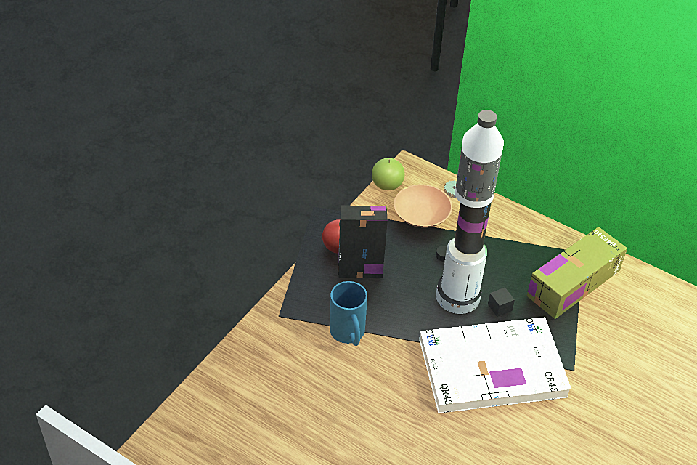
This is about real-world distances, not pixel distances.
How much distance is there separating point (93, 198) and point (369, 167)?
0.824 metres

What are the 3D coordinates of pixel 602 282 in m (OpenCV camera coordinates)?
(0.496, 0.097, 2.040)

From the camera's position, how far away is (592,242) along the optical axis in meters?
2.028

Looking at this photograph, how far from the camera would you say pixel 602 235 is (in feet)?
6.695

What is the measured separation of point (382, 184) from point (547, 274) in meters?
0.407

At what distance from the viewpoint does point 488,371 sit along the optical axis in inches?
73.33

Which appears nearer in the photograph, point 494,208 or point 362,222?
point 362,222

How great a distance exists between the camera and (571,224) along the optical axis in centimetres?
253.6

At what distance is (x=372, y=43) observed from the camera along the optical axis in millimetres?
3589

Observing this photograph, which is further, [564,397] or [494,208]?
[494,208]

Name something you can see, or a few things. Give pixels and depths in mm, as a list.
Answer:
- bottle (479, 162): 1709 mm
- box (576, 272): 1973 mm

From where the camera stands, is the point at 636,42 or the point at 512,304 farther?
the point at 636,42

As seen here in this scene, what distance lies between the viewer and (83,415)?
2.537 meters

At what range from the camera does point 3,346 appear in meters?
2.670

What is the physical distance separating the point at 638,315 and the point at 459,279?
14.55 inches

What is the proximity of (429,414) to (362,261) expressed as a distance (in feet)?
1.095

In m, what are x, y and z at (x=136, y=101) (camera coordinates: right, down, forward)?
(-0.677, -0.419, 3.340)

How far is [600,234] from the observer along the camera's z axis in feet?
6.703
